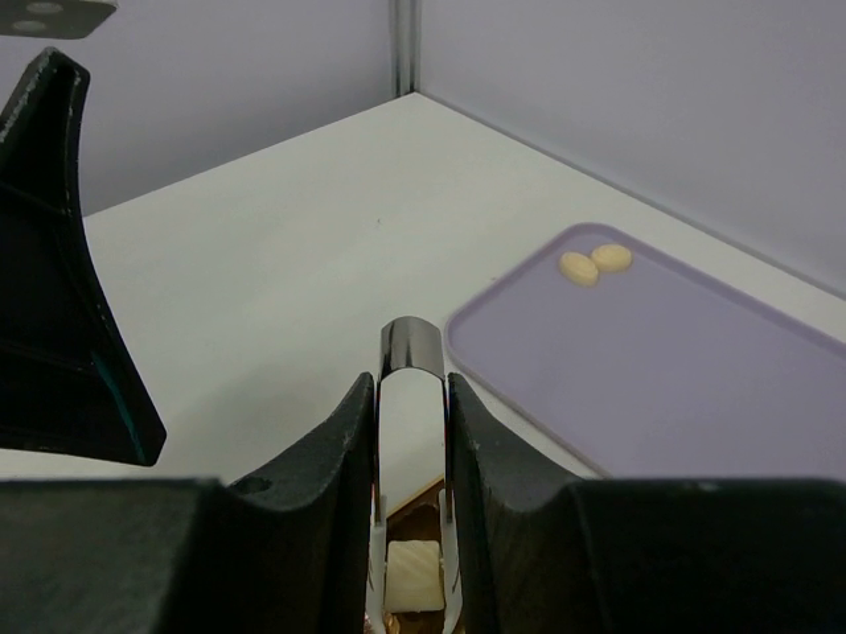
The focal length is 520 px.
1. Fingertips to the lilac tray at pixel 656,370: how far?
0.289 m.
